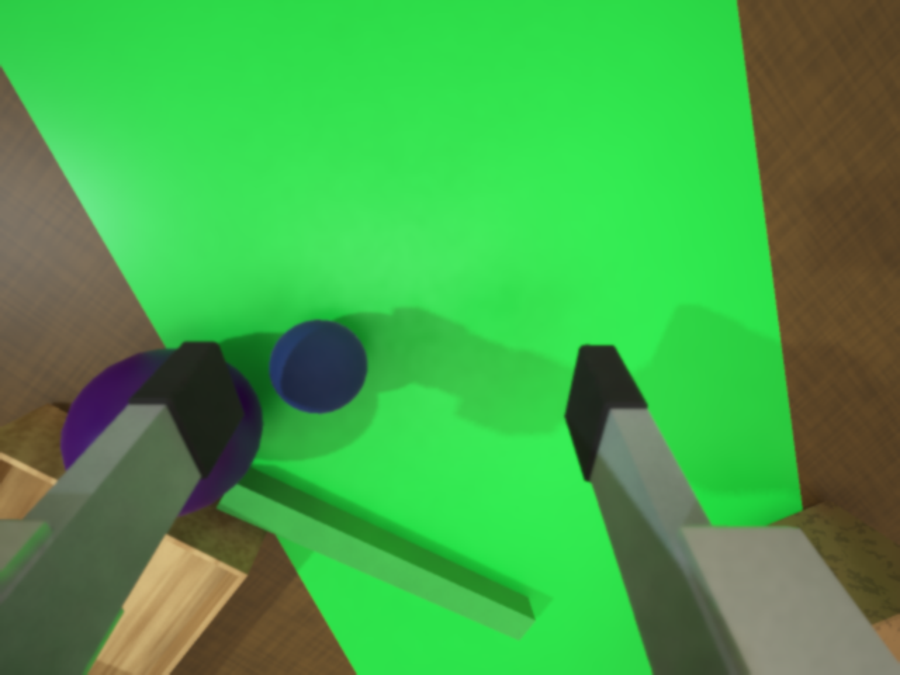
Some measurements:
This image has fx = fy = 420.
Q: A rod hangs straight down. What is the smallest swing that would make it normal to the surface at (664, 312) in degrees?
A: 0
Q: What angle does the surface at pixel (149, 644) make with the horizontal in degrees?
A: 0
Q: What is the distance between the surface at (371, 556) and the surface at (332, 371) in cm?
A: 9.0
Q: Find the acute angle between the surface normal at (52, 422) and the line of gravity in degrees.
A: 90
